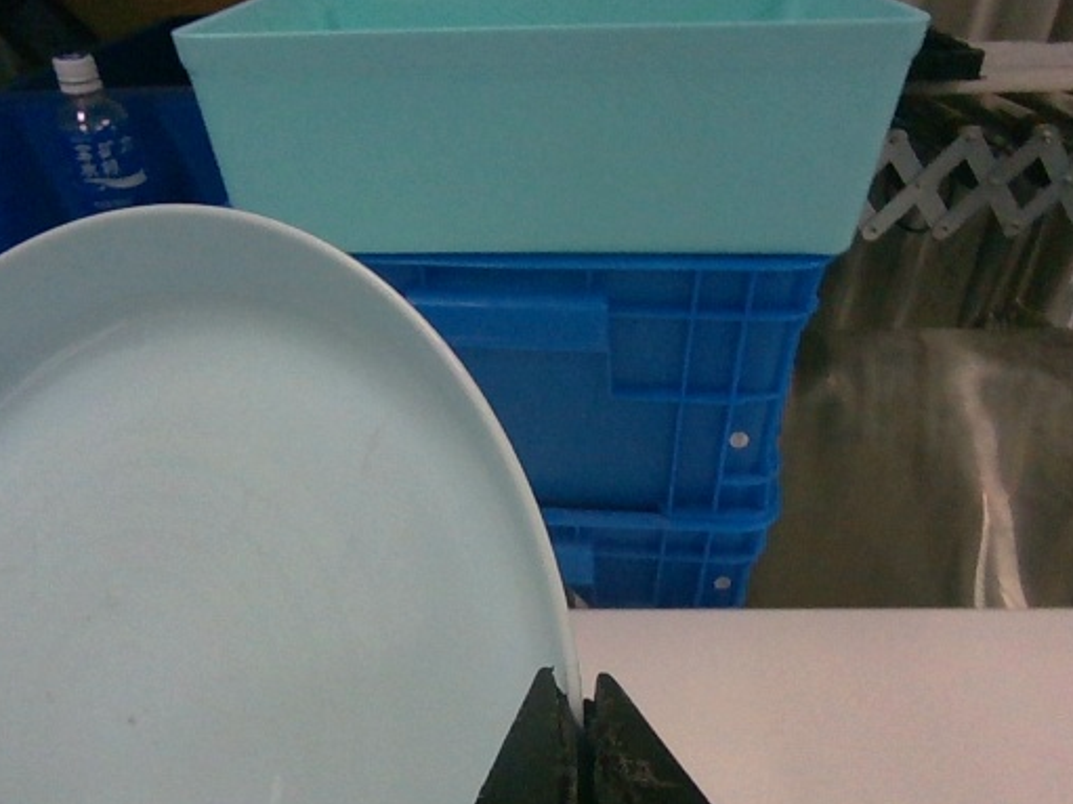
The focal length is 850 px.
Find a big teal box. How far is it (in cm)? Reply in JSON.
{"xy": [389, 118], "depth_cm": 37.3}
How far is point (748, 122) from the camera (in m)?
0.360
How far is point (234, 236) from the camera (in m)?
0.133
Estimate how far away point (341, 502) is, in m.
0.132
